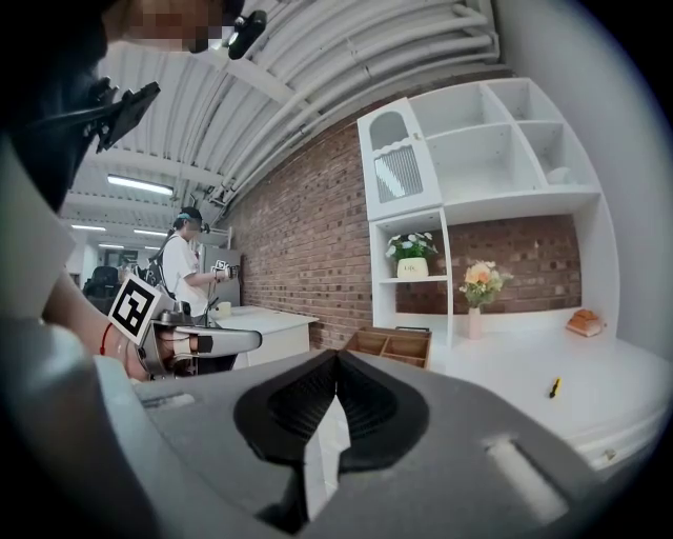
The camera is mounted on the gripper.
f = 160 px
Range to the box located at <395, 342>? Roughly is fine. Don't use digits.
thirty-five centimetres

Distance of the spot at pixel <408, 155> from camera < 140 centimetres? Yes or no?
yes

The spot at pixel <355, 239> — depth? Roughly is fine. Don't use digits.
one hundred six centimetres

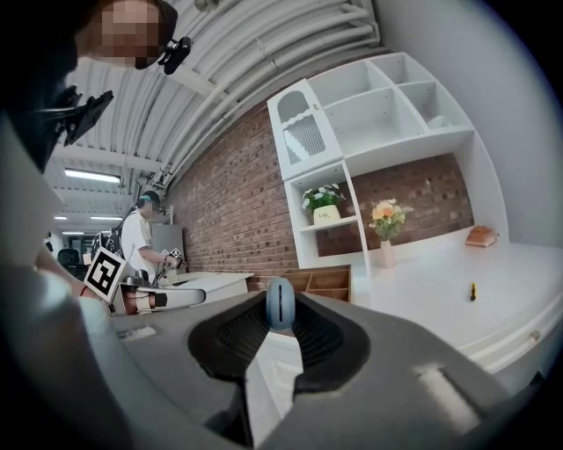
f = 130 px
Range to the spot at pixel <244, 344>? Roughly is fine. Don't use digits.
six centimetres

Distance of the box located at <327, 274> from camera < 16 centimetres? Yes or no?
no

The spot at pixel <270, 174> — depth? Roughly is fine. Don't use digits.
one hundred eight centimetres

